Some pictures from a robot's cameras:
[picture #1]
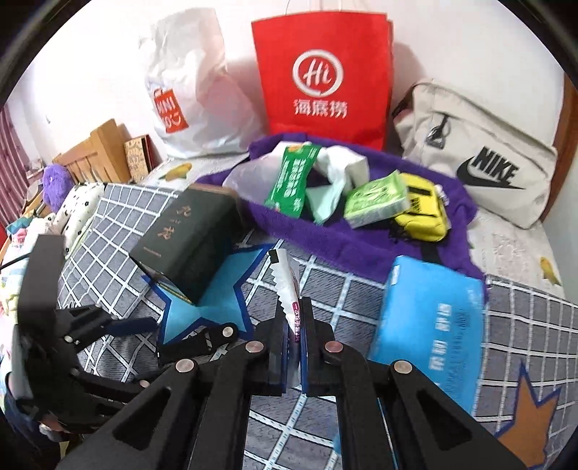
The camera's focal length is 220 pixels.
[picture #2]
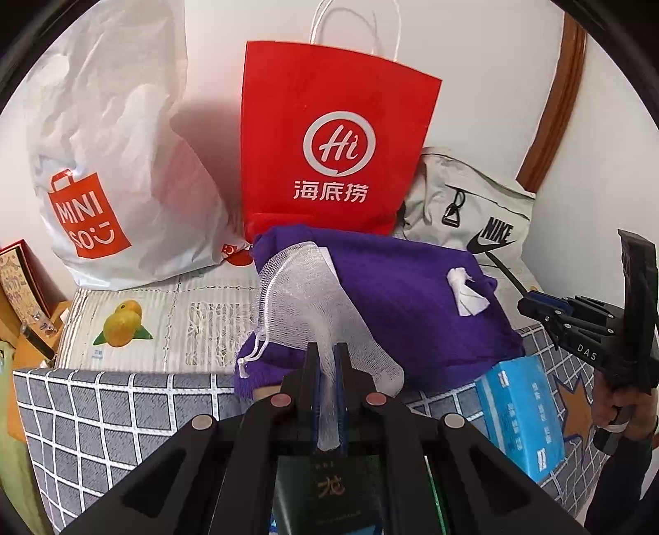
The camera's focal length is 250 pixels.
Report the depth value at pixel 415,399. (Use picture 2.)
9.4 in

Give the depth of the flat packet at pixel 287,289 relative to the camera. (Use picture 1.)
3.9 in

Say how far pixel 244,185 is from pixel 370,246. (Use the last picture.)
7.5 in

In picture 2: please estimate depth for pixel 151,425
6.4 in

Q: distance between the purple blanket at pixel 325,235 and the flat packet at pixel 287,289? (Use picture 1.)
4.8 in

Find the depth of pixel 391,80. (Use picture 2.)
8.0 in

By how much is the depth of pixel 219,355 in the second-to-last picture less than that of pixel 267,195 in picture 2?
4.8 in

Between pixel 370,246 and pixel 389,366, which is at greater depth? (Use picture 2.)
pixel 370,246

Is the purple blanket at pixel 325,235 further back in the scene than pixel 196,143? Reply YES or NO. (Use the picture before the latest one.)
NO

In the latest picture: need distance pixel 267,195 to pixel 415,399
11.6 in

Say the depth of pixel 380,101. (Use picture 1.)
11.0 in

